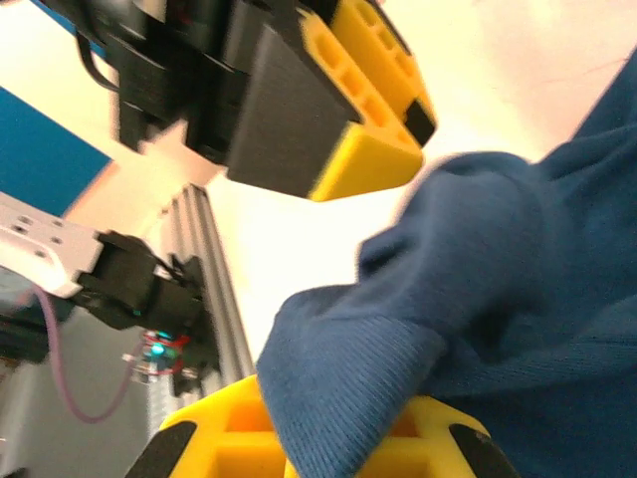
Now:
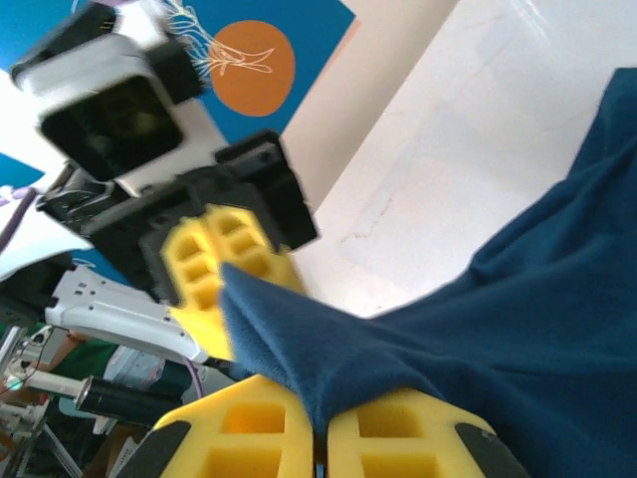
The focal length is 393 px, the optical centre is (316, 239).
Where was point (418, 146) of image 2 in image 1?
hidden
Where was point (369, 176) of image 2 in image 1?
hidden
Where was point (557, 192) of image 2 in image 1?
[563, 156]
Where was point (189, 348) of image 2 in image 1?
[47, 274]
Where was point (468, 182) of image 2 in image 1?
[442, 130]
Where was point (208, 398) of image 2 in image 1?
on the gripper
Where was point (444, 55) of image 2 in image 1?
out of view
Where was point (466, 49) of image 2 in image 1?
out of view
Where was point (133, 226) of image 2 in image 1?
moved
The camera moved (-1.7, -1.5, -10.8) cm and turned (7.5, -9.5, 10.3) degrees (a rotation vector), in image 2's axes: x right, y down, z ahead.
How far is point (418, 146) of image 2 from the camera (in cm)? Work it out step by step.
In image 1: hidden, so can't triangulate
Depth by eye ~ 59.9 cm
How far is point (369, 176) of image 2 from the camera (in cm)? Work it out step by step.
In image 1: hidden, so can't triangulate
Depth by eye ~ 67.6 cm
